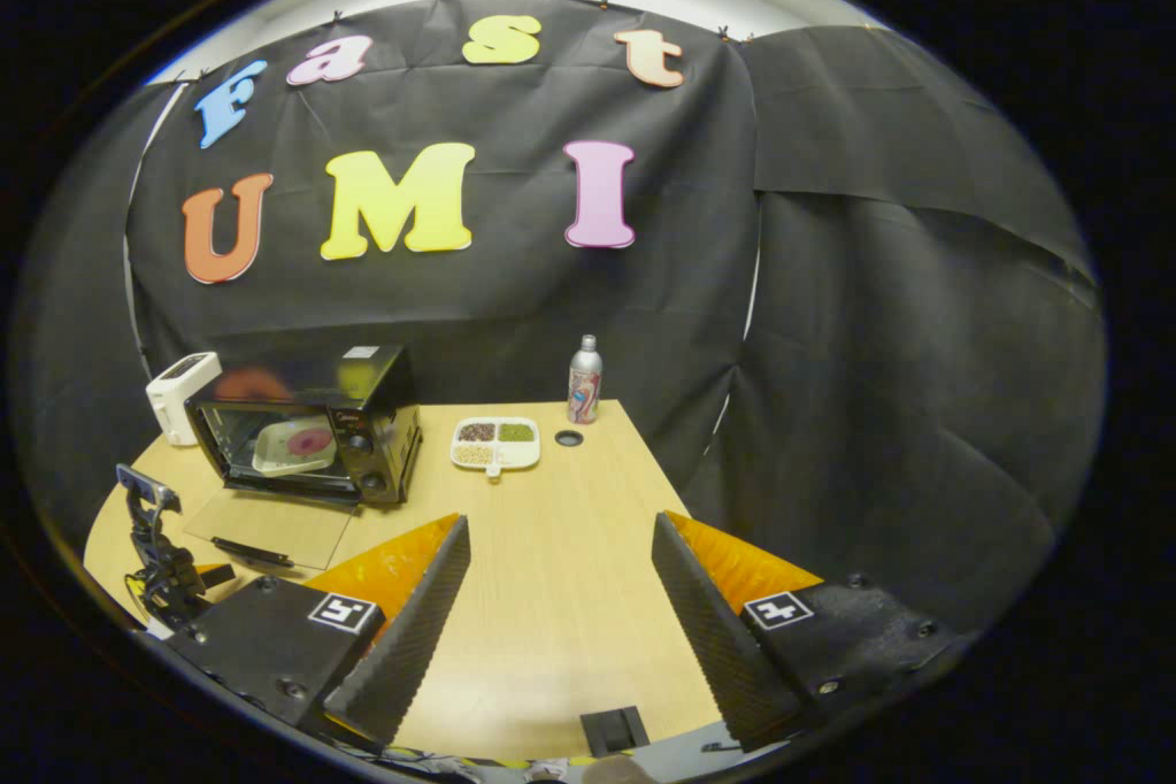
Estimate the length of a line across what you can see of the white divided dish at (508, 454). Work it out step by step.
Physical size ~ 15.9 cm
Edges: (450, 447), (539, 447)
Size in the image = 539 - 450 = 89 px
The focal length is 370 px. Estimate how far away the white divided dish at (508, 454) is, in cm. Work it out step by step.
Distance from the camera = focal length * physical size / size in the image = 370 * 15.9 / 89 = 66.1 cm
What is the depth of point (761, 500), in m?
0.764
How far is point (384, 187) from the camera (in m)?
0.627
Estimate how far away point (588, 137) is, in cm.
64.3
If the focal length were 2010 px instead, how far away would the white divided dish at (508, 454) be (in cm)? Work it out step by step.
Distance from the camera = focal length * physical size / size in the image = 2010 * 15.9 / 89 = 359.1 cm
